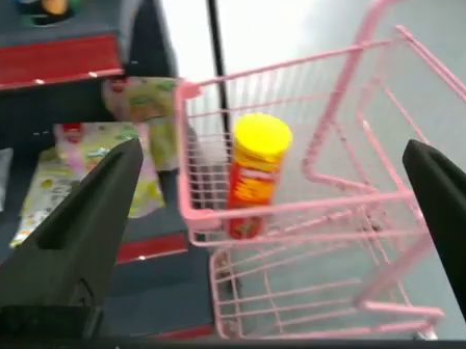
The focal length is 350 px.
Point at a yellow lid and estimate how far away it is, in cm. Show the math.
Location: (263, 135)
Opposite edges: (236, 123), (289, 145)
Size in the image = √((289 − 236)² + (145 − 123)²) = 57 px
Actual size ≈ 7.1 cm
Depth = focal length × actual size / size in the image = 350 × 7.1 / 57 = 43.6 cm
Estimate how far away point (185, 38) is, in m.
2.100
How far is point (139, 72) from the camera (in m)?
0.732
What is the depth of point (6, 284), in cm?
6.9
